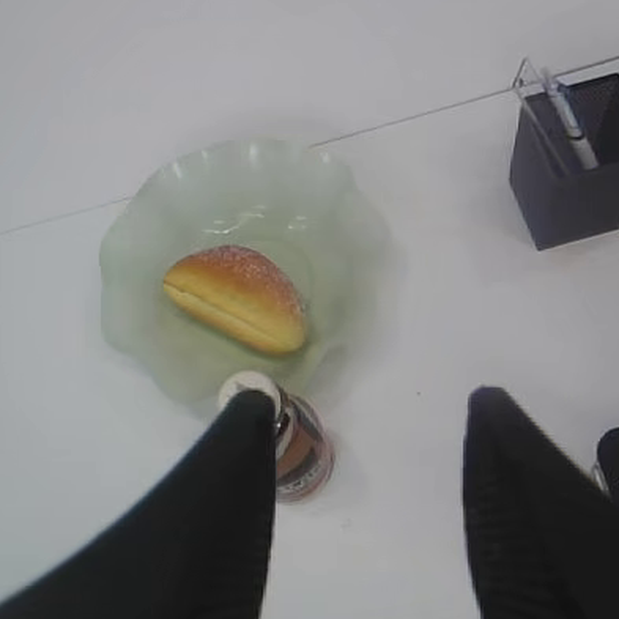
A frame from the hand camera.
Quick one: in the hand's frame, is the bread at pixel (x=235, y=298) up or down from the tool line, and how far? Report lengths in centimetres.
16.2 cm down
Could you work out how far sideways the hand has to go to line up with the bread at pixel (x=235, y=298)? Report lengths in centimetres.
8.9 cm left
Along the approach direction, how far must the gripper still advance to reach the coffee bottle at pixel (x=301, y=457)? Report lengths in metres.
0.283 m
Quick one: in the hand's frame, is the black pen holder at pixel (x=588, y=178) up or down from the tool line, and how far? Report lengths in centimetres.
7.6 cm down
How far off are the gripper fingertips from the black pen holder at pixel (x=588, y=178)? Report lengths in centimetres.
43.8 cm
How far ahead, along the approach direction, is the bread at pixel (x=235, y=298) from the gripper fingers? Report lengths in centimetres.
39.5 cm
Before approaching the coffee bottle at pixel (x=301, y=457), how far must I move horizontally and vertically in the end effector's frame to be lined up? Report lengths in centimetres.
3.5 cm left and 21.4 cm down
